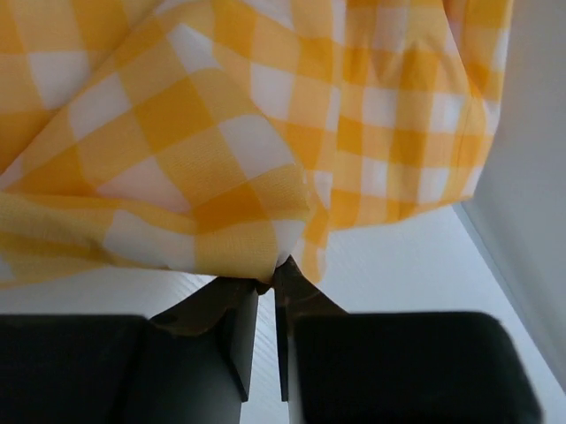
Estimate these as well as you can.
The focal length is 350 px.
**Distance of pixel (442, 103) from the lens? Measure in centimetres.**
22.0

**Report the depth value at pixel (440, 132). Measure in centimetres.**
22.6

**If you stretched a string from pixel (400, 106) straight to pixel (18, 246), how long would it be? Measure in centimetres.**
21.3

**the camera and pixel (434, 38) less than 10 centimeters apart?**
nope

**Work out how far pixel (400, 106) is from the camera's viewpoint. Measure in centimetres.**
22.1

**Can you tell how far pixel (373, 285) is from the camera? Measure in centimetres.**
27.1

**Q: distance between pixel (373, 285) and pixel (110, 149)? Measure in centimetres.**
20.9

**dist pixel (434, 38) to pixel (440, 132)? Measure in centimetres.**
5.7

